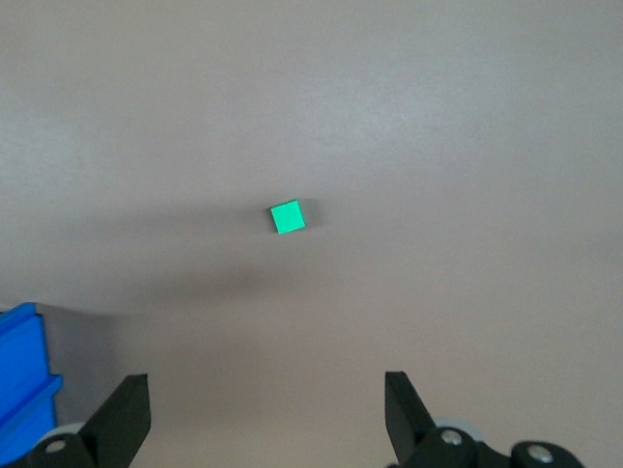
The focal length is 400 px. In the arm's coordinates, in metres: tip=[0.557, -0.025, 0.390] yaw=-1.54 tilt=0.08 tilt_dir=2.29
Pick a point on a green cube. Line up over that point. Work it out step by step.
Green cube: at (287, 217)
Where the gripper would land: (301, 230)
Error right in the image ≈ -0.016 m
Error up in the image ≈ 0.022 m
Image right, in the arm's axes = (cos(yaw), sin(yaw)) = (cos(-1.54), sin(-1.54)) = (0.031, -1.000)
Image up, in the arm's axes = (-sin(yaw), cos(yaw)) = (1.000, 0.031)
Move = error right · image right + error up · image up = -0.016 · (0.031, -1.000) + 0.022 · (1.000, 0.031) = (0.022, 0.017) m
Goal = tip + move = (0.557, -0.025) + (0.022, 0.017) = (0.579, -0.008) m
Distance to move = √(0.022² + 0.017²) = 0.028 m
Lined up before moving (within 0.02 m)? 0.028 ≥ 0.02, so no
